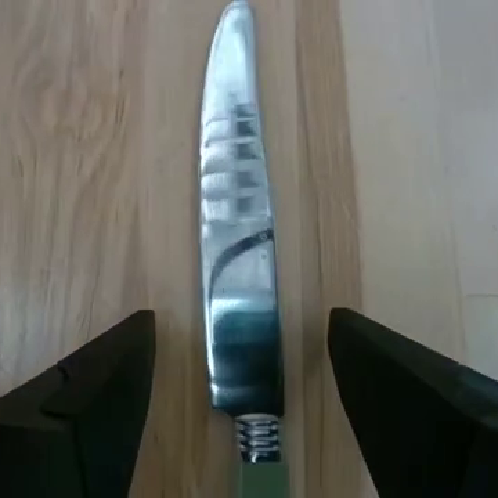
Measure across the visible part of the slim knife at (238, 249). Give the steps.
True size: about 1.9 cm
Edge pixels: (199, 252), (275, 248)
Size in pixels = sqrt((275 - 199)^2 + (252 - 248)^2) = 76 px
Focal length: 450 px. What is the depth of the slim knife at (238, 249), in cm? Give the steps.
Depth = focal length * true size / size in pixels = 450 * 1.9 / 76 = 11.2 cm
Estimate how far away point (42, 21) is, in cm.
12.9
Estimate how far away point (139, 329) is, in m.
0.092
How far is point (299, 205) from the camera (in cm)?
12.4
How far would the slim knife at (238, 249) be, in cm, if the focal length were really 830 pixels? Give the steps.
Depth = focal length * true size / size in pixels = 830 * 1.9 / 76 = 20.8 cm
